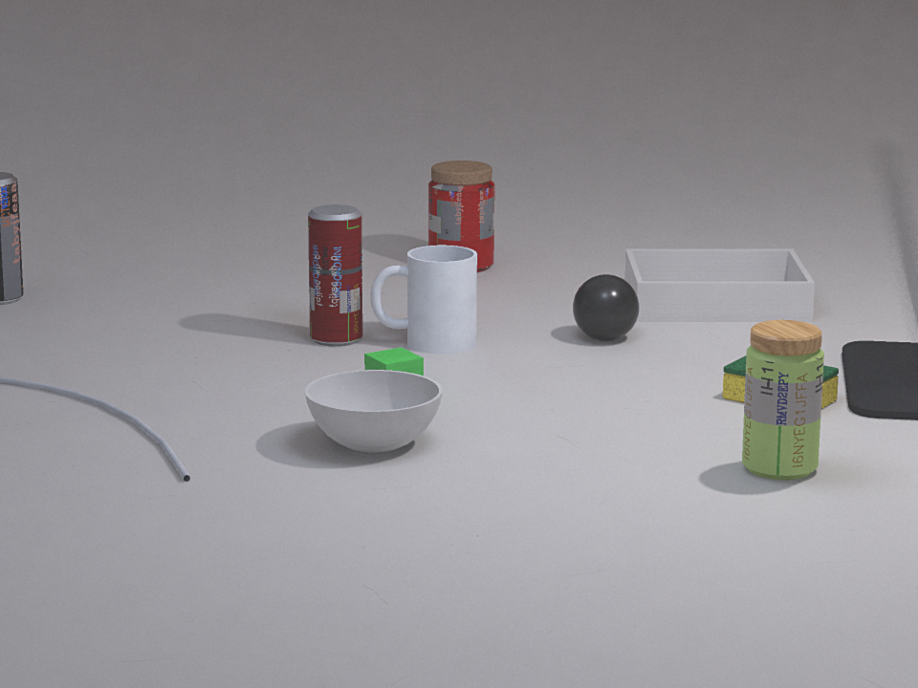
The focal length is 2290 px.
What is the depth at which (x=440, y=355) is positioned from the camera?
2242 millimetres

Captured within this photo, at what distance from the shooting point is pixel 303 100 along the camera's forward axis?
354.4 centimetres

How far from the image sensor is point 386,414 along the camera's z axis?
1924 millimetres

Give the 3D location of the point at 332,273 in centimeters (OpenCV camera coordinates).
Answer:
(-12.4, -6.9, 224.6)

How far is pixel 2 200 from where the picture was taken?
237.8 cm

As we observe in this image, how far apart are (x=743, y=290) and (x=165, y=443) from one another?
0.682 meters

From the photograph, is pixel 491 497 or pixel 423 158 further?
pixel 423 158

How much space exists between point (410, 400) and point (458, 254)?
299 millimetres

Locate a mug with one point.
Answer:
(435,298)

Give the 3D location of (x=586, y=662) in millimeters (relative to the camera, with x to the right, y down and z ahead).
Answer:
(87, 217, 1555)

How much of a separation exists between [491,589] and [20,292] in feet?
3.019

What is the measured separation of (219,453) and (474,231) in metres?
0.644

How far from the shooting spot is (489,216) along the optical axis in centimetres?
253.5

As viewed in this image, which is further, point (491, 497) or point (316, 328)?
point (316, 328)

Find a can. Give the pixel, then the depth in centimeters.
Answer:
(335, 274), 224.6 centimeters

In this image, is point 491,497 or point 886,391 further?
point 886,391

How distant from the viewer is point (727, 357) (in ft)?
7.351

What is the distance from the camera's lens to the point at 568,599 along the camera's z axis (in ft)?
5.445

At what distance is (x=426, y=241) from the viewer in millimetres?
2687
